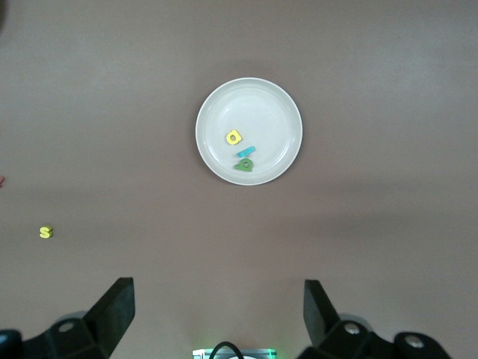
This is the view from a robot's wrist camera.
- the beige plate at (262, 113) depth from viewpoint (centimetres): 54.8
- vertical error from the tool axis to the beige plate at (262, 113), wrist view (centimetres): 14.2 up
- the beige plate at (262, 113) offset from gripper (L/R) (centimetres): 5.6 to the right
